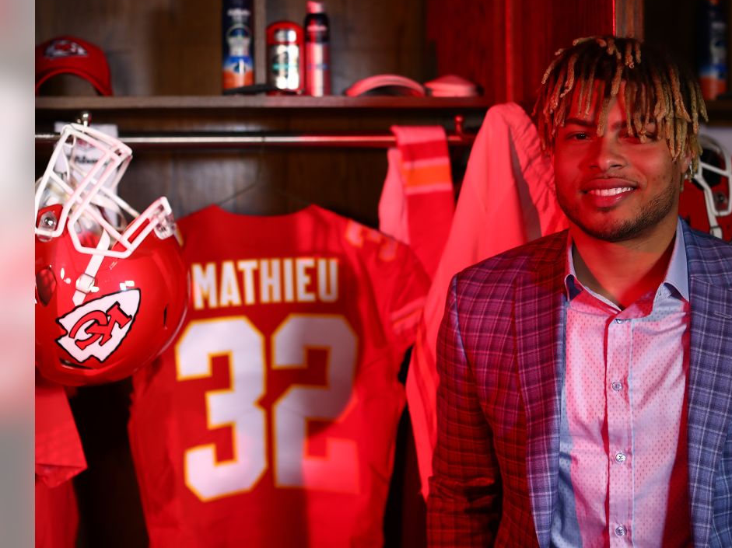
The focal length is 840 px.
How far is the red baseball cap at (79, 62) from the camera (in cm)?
174.2
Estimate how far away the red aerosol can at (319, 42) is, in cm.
189.0
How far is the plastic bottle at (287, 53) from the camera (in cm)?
186.7
